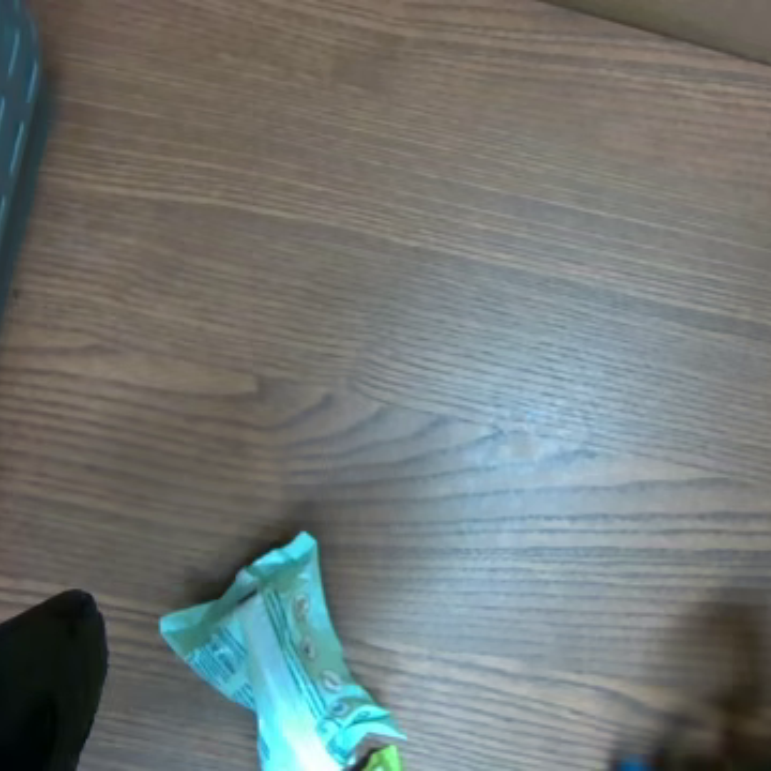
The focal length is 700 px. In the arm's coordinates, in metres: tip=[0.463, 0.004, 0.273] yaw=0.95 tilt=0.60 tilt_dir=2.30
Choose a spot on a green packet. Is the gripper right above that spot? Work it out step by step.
Green packet: pixel (255, 641)
Spot straight below the gripper: (381, 517)
Offset right in the image ≈ -0.057 m
Offset up in the image ≈ -0.053 m
Image right, in the arm's axes = (cos(yaw), sin(yaw)) = (cos(0.95), sin(0.95)) = (0.582, 0.813)
Image up, in the arm's axes = (-sin(yaw), cos(yaw)) = (-0.813, 0.582)
Move = offset right × image right + offset up × image up = -0.057 × (0.582, 0.813) + (-0.053) × (-0.813, 0.582) = (0.010, -0.077) m
Target = tip + move = (0.463, 0.004) + (0.010, -0.077) = (0.473, -0.073) m
Distance to move = √(0.010² + (-0.077)²) = 0.078 m
Lined up (within 0.02 m)? 0.078 ≥ 0.02, so no
